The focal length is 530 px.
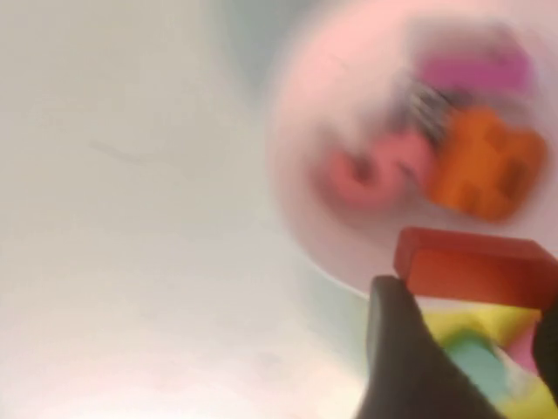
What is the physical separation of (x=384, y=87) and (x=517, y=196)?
0.063 metres

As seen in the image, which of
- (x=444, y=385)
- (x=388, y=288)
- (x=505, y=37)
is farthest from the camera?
(x=505, y=37)

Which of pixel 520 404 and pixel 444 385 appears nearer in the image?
pixel 444 385

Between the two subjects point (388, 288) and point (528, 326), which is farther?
point (528, 326)

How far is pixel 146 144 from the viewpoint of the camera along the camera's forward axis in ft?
0.718

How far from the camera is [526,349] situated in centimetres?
22.4

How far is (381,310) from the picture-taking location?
3.81 inches

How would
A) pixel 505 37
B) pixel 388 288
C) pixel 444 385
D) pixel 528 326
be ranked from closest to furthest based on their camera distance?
pixel 444 385, pixel 388 288, pixel 505 37, pixel 528 326

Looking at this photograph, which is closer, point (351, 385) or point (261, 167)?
point (261, 167)

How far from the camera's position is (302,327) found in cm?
24.1

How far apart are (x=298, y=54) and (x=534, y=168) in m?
0.094

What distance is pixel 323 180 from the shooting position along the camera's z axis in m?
0.205

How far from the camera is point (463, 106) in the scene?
0.661ft

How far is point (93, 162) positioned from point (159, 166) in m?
0.028

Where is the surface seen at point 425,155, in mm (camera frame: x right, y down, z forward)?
(59, -23, 203)

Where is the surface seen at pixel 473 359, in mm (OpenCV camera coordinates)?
(87, 62, 228)

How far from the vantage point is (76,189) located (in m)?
0.226

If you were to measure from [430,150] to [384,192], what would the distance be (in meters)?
0.023

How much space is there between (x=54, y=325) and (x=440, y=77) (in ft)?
0.652

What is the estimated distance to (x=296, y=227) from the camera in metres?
0.188

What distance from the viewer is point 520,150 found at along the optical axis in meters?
0.191

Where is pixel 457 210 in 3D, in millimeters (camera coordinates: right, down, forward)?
(72, -2, 204)
